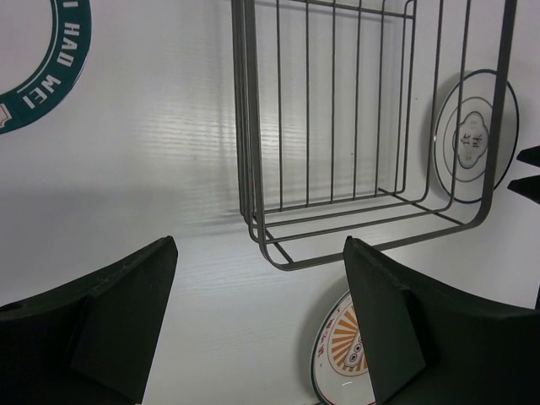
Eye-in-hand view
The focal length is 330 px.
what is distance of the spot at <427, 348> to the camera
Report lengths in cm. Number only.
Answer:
7.0
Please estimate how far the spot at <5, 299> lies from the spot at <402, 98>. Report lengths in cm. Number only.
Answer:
43.2
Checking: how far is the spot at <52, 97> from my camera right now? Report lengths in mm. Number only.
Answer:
234
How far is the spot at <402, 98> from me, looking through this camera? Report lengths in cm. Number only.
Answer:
38.7
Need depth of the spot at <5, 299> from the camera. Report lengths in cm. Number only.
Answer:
25.7
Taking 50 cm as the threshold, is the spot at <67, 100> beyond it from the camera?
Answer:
nope
